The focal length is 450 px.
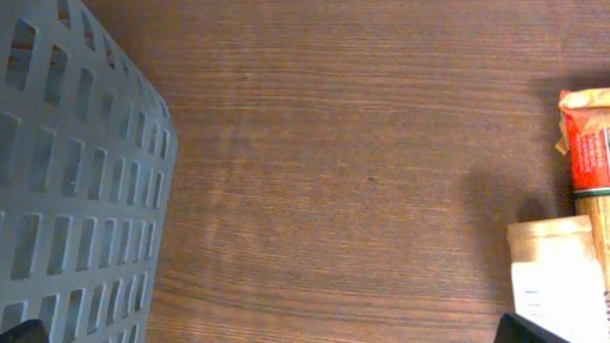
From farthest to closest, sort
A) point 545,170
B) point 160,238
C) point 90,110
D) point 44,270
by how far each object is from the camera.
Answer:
1. point 160,238
2. point 545,170
3. point 90,110
4. point 44,270

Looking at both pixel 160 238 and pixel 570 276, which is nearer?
pixel 570 276

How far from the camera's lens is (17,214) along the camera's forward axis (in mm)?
171

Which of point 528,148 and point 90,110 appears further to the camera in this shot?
point 528,148

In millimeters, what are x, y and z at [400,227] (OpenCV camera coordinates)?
(72, 43, 345)

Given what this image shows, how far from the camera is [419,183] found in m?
0.349

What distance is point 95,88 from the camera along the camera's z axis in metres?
0.223

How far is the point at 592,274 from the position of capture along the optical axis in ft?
0.962

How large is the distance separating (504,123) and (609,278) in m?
0.126

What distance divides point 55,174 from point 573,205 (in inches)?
13.24

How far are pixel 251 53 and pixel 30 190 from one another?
24.3 cm

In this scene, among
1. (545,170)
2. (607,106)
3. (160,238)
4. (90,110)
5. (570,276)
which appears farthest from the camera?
(160,238)

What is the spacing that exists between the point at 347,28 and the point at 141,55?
18.5 cm

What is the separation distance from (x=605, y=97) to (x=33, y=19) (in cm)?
34.5

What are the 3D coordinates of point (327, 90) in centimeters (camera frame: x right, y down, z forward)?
(1.7, -6.6, 37.0)

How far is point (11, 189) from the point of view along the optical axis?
6.54 inches

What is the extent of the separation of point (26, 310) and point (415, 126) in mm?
286

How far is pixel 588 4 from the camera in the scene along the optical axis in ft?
1.164

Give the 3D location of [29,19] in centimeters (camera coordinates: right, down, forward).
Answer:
(-10.8, -5.9, 16.8)

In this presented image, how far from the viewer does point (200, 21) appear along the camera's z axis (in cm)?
39.6

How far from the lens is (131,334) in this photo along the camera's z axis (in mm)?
317

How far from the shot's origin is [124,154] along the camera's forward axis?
0.268 metres

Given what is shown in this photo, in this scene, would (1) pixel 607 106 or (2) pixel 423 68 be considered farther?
(2) pixel 423 68
